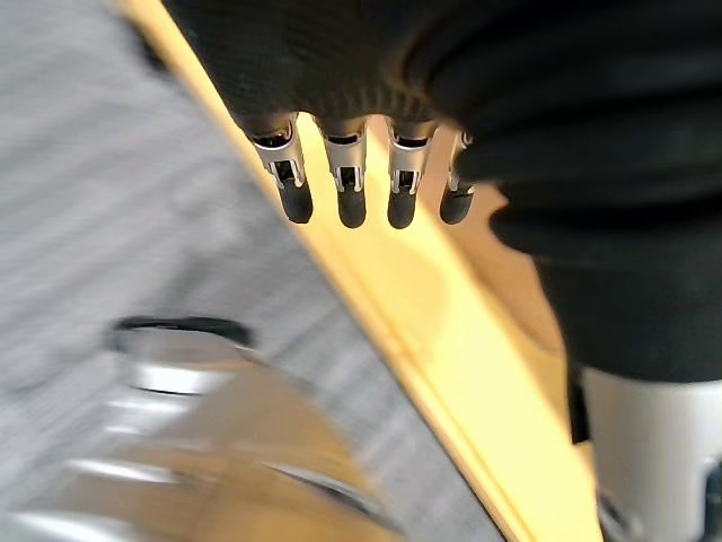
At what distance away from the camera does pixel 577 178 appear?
0.162 feet

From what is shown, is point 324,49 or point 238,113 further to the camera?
point 238,113

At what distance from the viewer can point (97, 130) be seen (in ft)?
1.612

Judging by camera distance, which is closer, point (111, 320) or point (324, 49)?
point (324, 49)

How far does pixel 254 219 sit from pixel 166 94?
230 mm

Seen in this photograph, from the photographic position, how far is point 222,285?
0.514m

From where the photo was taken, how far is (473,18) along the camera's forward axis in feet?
0.154

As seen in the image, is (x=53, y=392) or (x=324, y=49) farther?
(x=53, y=392)

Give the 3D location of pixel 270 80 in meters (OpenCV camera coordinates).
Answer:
(-0.021, -0.042, 0.072)

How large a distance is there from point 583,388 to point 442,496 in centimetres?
61.8

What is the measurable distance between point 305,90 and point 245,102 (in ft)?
0.055

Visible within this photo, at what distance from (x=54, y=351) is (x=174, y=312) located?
146 millimetres

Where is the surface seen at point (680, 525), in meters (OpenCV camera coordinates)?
(0.067, 0.053, 0.073)

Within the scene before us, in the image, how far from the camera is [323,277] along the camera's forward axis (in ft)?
1.840

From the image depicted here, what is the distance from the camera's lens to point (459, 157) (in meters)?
0.069

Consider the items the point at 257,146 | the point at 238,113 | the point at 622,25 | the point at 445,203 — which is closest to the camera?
the point at 622,25

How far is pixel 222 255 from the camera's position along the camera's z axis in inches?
20.42

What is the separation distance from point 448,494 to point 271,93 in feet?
2.174

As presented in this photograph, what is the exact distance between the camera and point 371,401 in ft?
1.836

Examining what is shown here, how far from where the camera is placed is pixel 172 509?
0.168 m

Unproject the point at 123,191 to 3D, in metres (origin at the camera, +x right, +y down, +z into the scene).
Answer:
(-0.358, -0.129, 0.491)

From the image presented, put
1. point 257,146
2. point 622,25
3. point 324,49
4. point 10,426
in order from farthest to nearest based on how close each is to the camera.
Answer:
point 10,426, point 257,146, point 324,49, point 622,25

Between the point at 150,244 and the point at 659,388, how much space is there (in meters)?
0.575
